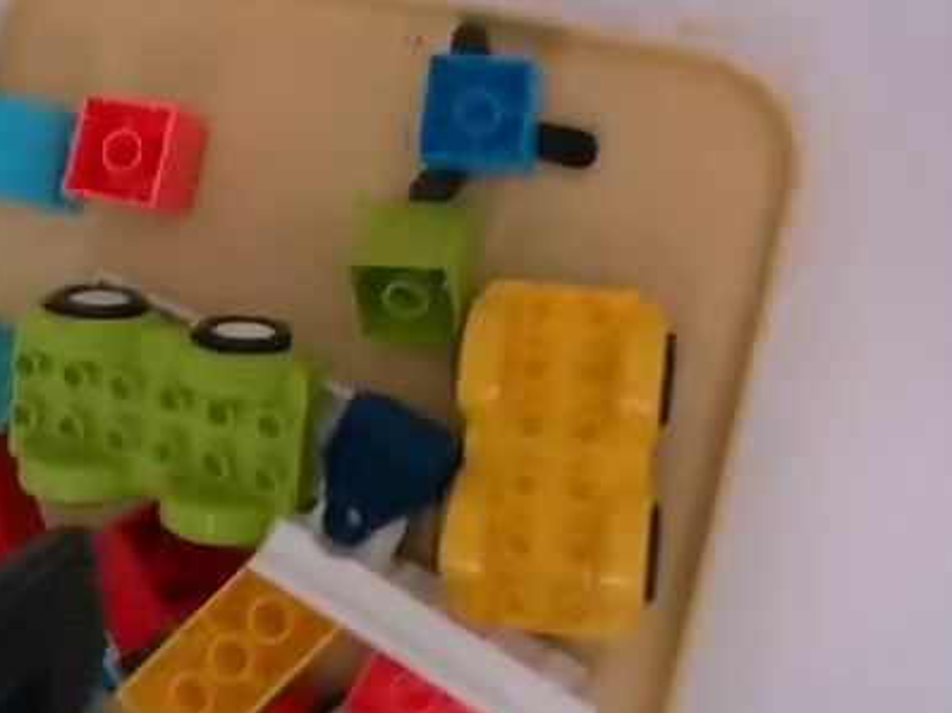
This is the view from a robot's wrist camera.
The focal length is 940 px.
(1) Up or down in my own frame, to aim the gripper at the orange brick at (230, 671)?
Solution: down
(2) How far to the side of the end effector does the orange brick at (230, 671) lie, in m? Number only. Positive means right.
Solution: -0.09
